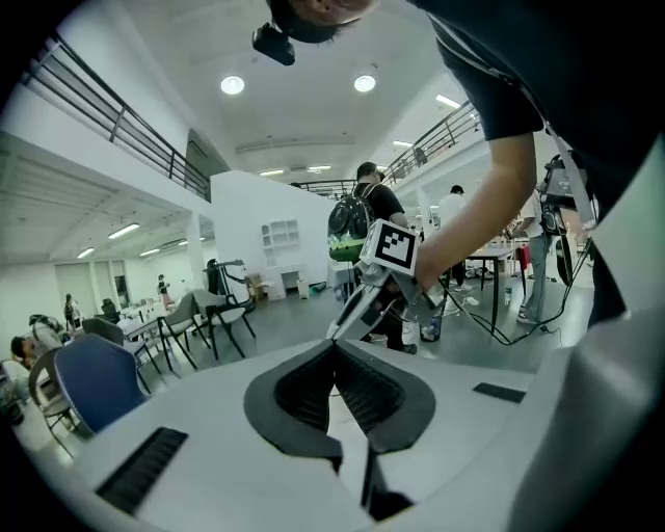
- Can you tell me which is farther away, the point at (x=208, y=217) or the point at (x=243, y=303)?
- The point at (x=208, y=217).
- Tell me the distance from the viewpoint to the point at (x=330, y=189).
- Approximately 6.83 metres.
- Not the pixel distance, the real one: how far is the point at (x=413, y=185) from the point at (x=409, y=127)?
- Approximately 3.58 metres.
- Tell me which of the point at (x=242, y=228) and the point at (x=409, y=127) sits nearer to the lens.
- The point at (x=242, y=228).
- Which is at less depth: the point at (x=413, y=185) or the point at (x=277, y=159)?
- The point at (x=413, y=185).
